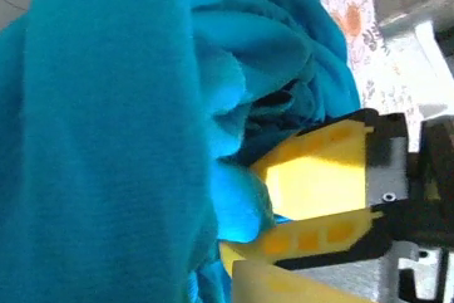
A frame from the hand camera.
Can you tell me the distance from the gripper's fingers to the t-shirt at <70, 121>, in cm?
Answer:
4.6
